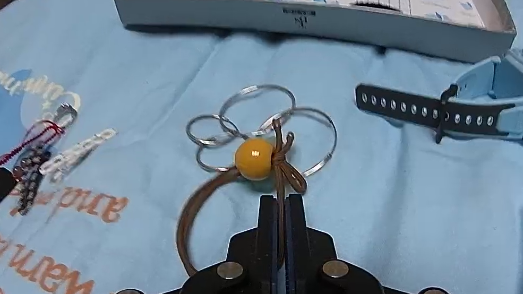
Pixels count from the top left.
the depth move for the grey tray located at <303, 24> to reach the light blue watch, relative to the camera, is closer
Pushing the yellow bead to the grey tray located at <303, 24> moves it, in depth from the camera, farther
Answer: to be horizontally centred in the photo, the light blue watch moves left.
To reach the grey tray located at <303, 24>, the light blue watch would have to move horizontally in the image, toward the left.
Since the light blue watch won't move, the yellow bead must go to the right in the image to meet it.
